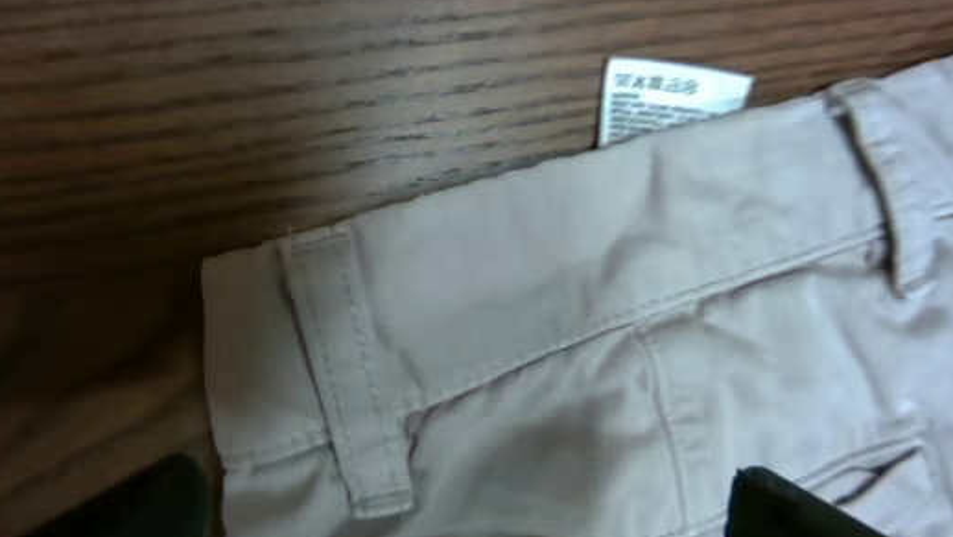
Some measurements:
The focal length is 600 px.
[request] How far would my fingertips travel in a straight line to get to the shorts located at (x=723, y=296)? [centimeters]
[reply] 8.9cm.
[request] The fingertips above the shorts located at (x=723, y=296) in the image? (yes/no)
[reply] No.
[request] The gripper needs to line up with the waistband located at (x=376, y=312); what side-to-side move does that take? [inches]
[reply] Left: 0.7in.
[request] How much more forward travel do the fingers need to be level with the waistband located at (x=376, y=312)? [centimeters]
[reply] 4.1cm.
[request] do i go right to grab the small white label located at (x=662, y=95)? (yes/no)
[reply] Yes.
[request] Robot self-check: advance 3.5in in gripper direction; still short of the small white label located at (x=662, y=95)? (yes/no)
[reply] No.
